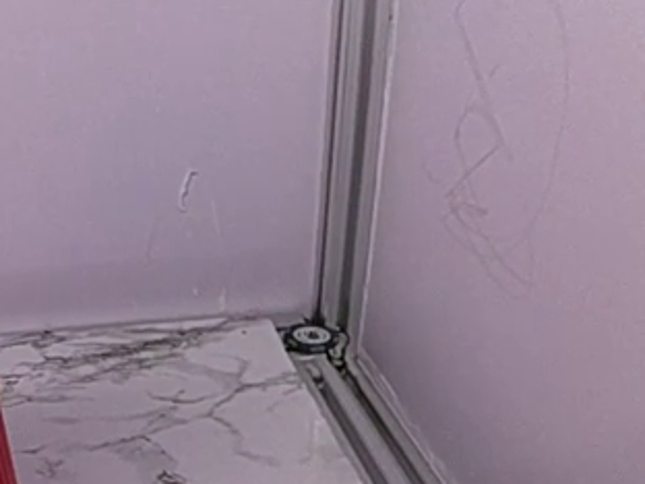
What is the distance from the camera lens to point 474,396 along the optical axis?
37.8cm

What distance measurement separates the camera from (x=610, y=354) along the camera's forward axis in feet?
0.889

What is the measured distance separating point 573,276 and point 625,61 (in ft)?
0.309

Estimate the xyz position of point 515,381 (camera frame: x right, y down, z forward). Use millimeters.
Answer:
(96, 67, 339)

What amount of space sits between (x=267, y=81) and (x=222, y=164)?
0.214 feet

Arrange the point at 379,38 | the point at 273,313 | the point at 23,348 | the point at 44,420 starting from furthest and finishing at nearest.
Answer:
the point at 273,313
the point at 379,38
the point at 23,348
the point at 44,420

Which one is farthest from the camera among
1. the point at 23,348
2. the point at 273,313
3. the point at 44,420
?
the point at 273,313

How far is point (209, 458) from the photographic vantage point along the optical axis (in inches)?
13.44

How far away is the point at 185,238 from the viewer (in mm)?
500

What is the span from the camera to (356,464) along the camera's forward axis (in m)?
0.369

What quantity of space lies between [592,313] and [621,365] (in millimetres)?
27

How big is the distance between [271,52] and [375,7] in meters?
0.076

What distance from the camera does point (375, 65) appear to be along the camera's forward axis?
46.9 cm

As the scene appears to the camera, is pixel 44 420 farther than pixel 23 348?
No

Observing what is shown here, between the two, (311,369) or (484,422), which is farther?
(311,369)

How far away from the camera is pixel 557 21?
29.9 cm

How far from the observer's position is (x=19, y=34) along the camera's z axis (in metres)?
0.417

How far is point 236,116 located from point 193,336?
0.152 m

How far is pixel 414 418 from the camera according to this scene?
446 millimetres

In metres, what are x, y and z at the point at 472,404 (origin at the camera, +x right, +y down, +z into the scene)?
(0.083, 0.087, 0.378)

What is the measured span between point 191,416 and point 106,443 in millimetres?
50

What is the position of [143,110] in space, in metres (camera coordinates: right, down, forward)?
(-0.118, -0.089, 0.461)

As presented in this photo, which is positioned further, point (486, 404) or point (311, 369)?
point (311, 369)
